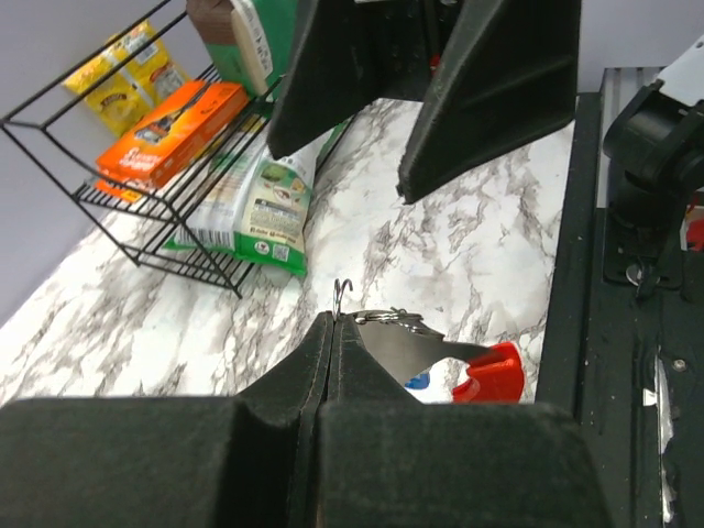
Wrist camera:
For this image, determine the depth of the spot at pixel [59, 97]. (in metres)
That's 0.644 m.
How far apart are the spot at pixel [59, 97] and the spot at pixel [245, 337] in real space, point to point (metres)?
Approximately 0.484 m.
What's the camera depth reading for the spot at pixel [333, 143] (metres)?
Depth: 0.678 m.
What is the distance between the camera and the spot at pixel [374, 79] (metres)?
Depth: 0.239 m.
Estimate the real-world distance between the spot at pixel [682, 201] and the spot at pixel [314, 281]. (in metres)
Straight line: 0.397 m.
